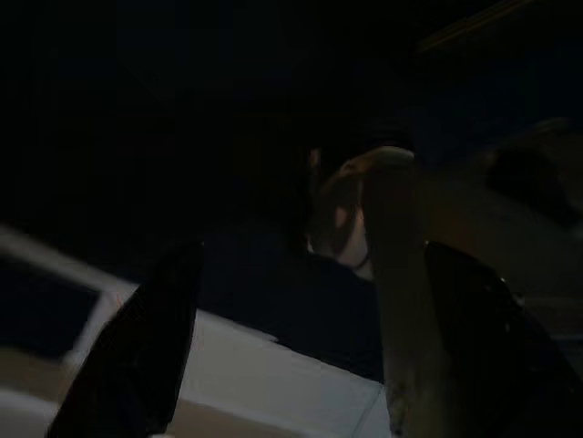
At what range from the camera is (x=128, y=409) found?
7.0 centimetres

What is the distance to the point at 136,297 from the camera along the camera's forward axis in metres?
0.085

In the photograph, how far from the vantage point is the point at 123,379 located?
69mm

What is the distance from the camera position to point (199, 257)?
4.17 inches

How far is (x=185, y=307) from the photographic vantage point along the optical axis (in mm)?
92

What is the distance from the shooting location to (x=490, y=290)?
3.42 inches

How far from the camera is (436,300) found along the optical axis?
0.353 ft

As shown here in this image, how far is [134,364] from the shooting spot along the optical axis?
0.071m
